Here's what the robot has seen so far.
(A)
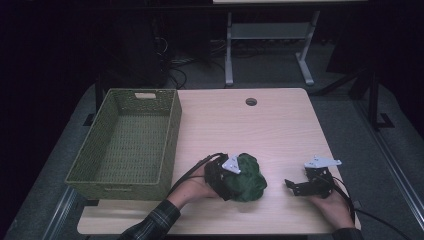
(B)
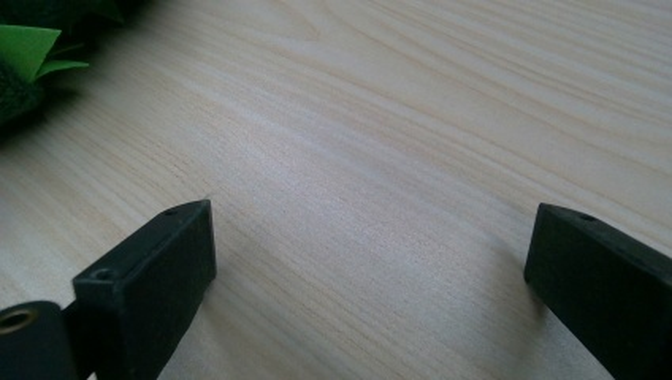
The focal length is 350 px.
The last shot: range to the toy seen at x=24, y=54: 0.098 m.
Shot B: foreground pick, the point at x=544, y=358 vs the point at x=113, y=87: The point at x=544, y=358.
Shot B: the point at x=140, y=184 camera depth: 0.114 m.
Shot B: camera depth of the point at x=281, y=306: 0.096 m.
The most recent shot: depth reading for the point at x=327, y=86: 0.133 m.
